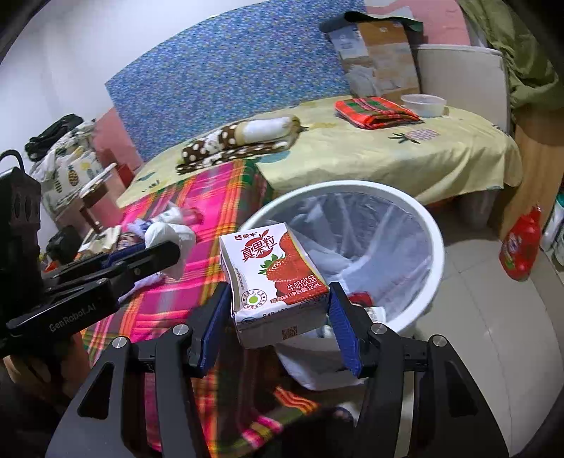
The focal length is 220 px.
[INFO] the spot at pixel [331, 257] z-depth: 36.3 cm
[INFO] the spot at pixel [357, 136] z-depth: 62.2 cm
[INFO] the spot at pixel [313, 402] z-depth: 19.8 cm
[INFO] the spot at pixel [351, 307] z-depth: 9.0 cm
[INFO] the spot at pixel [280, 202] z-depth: 30.6 cm
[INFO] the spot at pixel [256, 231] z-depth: 14.5 cm
